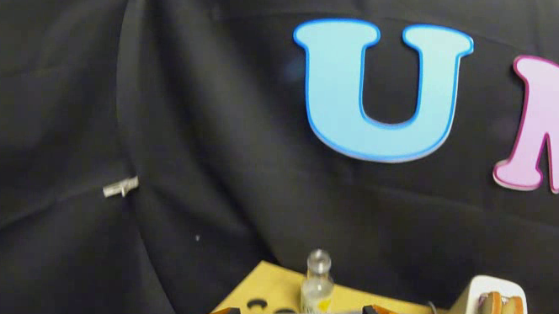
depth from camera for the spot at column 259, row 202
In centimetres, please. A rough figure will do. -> around 59 centimetres
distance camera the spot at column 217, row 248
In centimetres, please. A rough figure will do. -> around 70 centimetres
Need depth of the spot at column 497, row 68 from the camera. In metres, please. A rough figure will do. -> around 0.34 metres
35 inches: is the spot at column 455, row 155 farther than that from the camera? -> no
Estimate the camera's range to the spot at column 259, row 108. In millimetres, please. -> around 547 millimetres
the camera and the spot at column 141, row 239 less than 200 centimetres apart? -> yes
